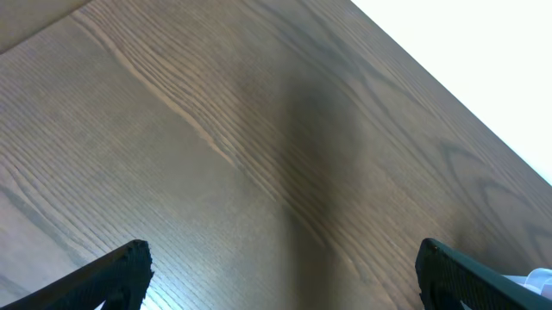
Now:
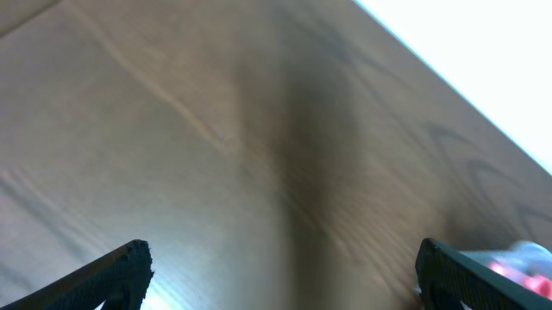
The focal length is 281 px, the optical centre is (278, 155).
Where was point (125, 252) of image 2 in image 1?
on the gripper
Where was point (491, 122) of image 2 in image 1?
[500, 140]
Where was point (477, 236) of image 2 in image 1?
[486, 255]
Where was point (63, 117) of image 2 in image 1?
[72, 127]
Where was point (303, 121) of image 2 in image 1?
[312, 136]
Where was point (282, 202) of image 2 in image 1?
[290, 218]
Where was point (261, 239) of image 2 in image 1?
[268, 256]
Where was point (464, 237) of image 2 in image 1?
[473, 256]
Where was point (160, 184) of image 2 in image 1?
[168, 197]
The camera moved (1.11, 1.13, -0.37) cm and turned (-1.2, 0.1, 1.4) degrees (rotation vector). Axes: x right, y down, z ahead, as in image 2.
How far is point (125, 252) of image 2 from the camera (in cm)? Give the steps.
Match in image 1: it moves with the camera, so can't triangulate
Depth ≈ 8.2 cm
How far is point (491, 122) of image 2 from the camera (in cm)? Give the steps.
Match in image 1: (500, 140)
Lens distortion: small
Without the rotation = (500, 140) rotated by (1.2, -0.1, -1.4) degrees = (499, 129)
Shift in x = 499 - 491 = 8 px, too small to triangulate
Depth ≈ 48.9 cm
